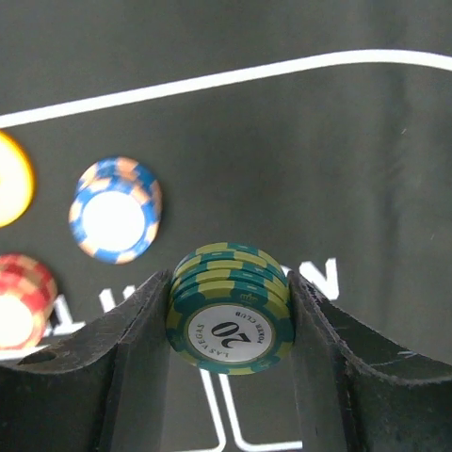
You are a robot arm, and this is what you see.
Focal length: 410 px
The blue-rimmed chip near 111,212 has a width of 40mm.
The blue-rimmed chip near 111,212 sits 187mm from the camera.
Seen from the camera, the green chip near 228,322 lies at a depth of 123mm.
